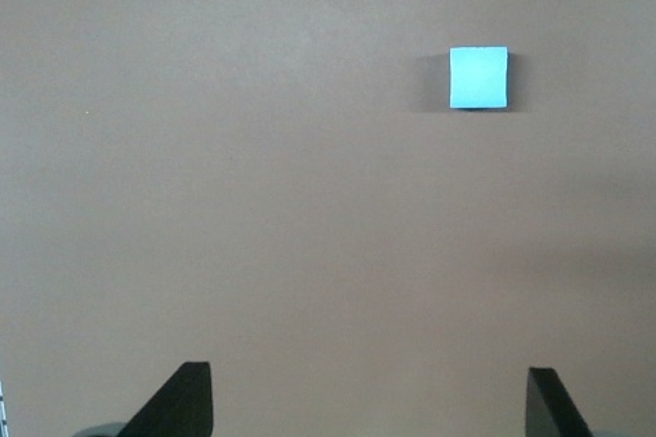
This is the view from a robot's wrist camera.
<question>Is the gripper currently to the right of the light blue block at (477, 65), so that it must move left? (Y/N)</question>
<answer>N.</answer>
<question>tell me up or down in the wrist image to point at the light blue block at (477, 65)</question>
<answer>Up.</answer>
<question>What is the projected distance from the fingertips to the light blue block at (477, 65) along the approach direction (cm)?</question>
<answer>40.4 cm.</answer>
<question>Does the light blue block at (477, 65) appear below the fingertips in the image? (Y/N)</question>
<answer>N.</answer>
